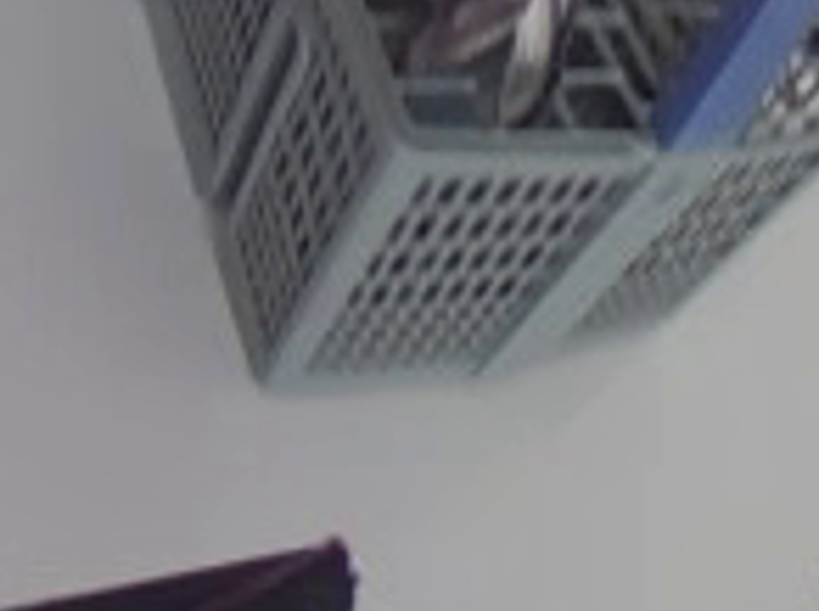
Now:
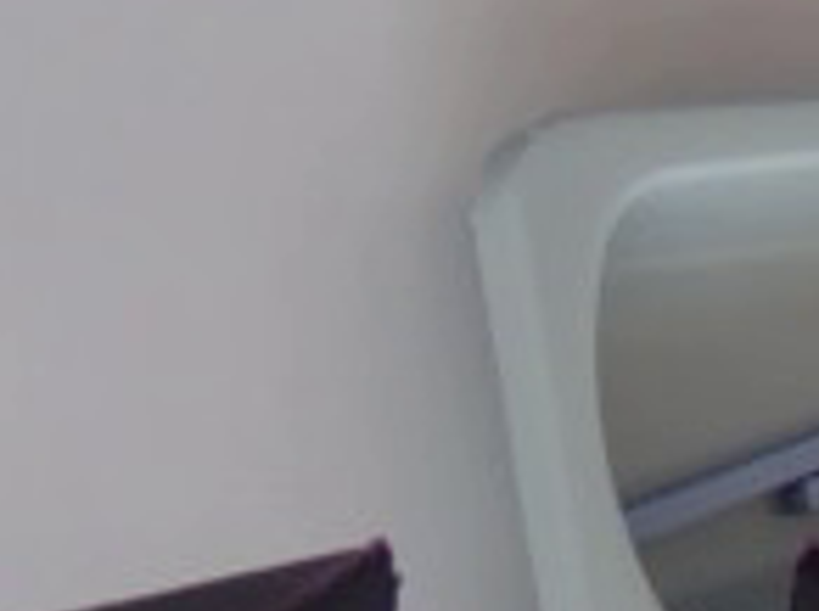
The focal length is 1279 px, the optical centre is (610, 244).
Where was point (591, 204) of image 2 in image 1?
out of view
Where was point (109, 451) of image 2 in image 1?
out of view
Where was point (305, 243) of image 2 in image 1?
out of view
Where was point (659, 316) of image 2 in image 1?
out of view
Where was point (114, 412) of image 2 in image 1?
out of view
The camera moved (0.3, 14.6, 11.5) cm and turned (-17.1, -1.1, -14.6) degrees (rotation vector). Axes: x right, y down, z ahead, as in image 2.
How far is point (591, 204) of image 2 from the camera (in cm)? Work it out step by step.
In image 1: out of view, so can't triangulate
Depth by eye ≈ 18.1 cm
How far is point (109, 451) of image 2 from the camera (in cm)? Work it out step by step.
In image 1: out of view, so can't triangulate
Depth by eye ≈ 17.0 cm
